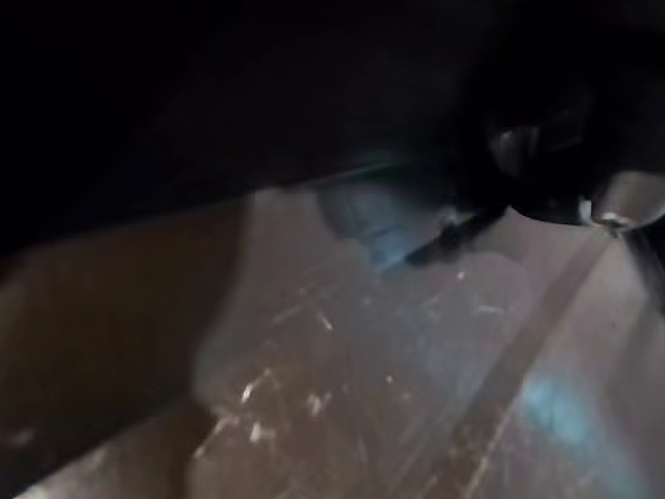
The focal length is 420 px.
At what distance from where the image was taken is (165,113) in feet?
0.201

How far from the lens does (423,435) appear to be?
76 millimetres

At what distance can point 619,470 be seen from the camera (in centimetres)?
10.5

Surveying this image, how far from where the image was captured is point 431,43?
0.071 meters

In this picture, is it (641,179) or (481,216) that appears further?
(481,216)

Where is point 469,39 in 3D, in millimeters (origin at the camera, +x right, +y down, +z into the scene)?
(24, -36, 71)

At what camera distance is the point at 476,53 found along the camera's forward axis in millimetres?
73

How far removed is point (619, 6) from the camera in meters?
0.046

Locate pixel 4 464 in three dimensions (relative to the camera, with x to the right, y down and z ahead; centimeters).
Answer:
(-3.3, 2.2, 4.5)

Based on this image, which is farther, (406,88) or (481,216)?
(481,216)

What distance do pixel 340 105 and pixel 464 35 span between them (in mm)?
24

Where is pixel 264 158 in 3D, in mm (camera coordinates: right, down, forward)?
(-11, -15, 71)

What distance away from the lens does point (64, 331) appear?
0.169ft

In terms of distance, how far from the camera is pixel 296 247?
2.85 inches

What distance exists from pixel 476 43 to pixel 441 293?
4.8 centimetres

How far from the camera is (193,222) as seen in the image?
63 millimetres

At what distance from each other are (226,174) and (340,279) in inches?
1.04

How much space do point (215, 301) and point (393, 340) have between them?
0.034 metres

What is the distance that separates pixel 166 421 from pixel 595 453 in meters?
0.100

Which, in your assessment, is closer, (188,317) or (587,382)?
(188,317)
